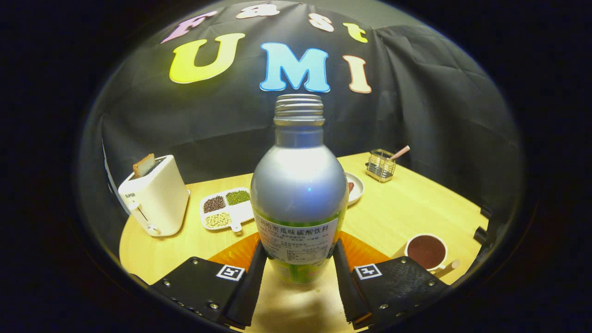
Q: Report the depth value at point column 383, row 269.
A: 6.1 cm
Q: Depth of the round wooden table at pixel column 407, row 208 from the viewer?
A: 33.4 cm
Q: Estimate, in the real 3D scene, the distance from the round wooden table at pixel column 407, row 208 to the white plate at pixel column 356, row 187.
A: 17.2 cm
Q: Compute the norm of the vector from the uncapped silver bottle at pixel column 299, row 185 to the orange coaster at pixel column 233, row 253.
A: 8.5 cm
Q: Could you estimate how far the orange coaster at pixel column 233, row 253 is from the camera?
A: 9.3 cm
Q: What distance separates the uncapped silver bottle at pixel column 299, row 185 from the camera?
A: 7.4 cm
